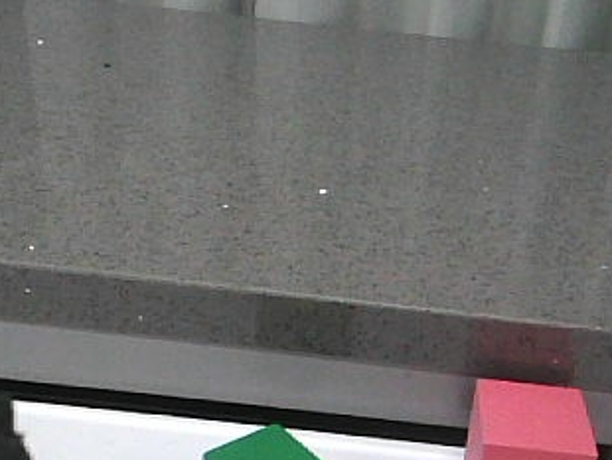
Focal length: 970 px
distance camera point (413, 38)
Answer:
Approximately 110.5 cm.
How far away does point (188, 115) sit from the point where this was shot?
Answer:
Around 81.2 cm.
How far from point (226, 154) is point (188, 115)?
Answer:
Somewhere around 8.8 cm.
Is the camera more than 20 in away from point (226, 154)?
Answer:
yep
